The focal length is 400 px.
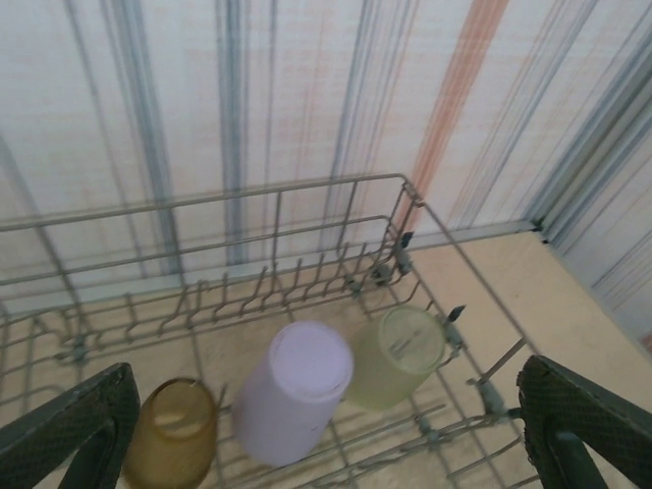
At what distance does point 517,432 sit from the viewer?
434 millimetres

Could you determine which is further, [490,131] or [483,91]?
[490,131]

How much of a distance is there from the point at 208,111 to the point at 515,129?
1.381 feet

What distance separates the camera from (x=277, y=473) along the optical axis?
376 mm

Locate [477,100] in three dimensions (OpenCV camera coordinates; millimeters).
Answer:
(196, -179, 498)

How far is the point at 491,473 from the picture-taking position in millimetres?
405

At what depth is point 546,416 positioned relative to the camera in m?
0.085

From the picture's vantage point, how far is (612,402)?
0.069m

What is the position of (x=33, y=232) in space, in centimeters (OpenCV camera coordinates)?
(-31.9, -1.0, 43.4)

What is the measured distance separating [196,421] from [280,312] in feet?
0.729

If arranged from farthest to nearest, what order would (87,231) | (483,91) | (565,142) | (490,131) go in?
(565,142) > (490,131) > (483,91) > (87,231)

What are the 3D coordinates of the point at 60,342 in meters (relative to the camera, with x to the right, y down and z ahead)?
(-0.286, 0.111, 0.431)

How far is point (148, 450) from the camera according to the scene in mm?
276

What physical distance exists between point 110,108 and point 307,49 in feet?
0.639

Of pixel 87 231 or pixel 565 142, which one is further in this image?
pixel 565 142

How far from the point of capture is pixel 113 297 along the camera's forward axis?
1.631 ft

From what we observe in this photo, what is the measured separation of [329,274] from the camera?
555 mm

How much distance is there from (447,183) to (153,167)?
0.409m

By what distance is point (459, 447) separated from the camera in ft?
1.370

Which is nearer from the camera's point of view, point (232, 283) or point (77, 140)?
point (77, 140)

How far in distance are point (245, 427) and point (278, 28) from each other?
0.353 meters

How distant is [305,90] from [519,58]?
0.266 m

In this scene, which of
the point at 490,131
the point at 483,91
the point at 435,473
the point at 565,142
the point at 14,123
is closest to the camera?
the point at 14,123
